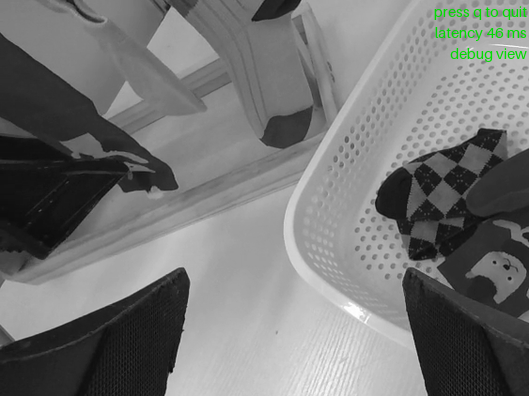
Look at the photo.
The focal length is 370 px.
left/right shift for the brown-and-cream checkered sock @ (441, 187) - Right by 0.139 m.
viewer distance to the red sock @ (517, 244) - 0.299 m.
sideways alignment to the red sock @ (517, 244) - Right by 0.183 m.
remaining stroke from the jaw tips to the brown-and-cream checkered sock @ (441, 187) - 0.172 m.
